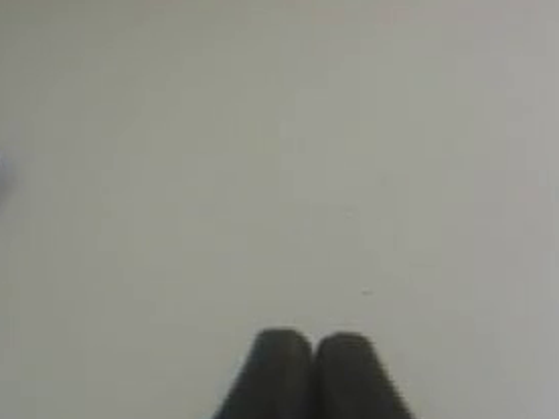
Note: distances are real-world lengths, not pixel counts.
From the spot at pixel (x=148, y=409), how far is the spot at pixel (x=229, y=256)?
7.6 cm or so.

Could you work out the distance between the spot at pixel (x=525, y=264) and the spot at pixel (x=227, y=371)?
Roughly 12.0 cm in a straight line.

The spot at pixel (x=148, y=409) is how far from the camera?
The camera is 33.0 cm from the spot at pixel (x=148, y=409).

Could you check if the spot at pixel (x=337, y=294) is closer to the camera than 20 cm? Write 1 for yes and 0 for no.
0

